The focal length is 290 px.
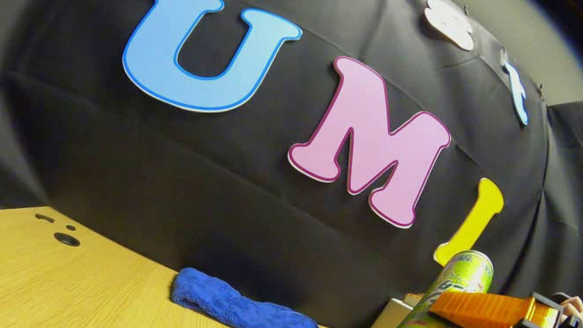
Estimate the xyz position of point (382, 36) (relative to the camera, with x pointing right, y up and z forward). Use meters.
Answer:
(0.273, 0.386, 0.653)

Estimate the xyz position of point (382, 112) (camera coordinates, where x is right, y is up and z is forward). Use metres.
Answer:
(0.215, 0.137, 0.612)

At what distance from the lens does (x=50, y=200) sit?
1.472ft

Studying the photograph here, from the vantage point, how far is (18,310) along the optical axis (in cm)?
13.3

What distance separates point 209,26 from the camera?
0.524 m

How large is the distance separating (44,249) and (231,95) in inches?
18.37

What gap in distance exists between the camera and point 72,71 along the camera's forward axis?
0.433m

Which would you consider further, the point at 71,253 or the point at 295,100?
the point at 295,100

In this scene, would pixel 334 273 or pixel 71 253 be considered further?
pixel 334 273

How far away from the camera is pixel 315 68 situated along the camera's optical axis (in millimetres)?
587

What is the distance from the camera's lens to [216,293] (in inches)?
17.93

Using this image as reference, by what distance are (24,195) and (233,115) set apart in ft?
1.675

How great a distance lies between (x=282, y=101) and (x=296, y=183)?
0.189 m

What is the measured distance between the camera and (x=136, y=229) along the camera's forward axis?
495 mm

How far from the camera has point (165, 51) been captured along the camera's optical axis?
490mm

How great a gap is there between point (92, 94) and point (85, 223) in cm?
32.9

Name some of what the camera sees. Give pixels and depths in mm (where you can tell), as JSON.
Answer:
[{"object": "small white box", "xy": [386, 323], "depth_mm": 608}, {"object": "folded blue cloth", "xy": [246, 311], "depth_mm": 442}, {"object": "bottle", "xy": [430, 317]}]

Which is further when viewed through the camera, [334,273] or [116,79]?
[334,273]
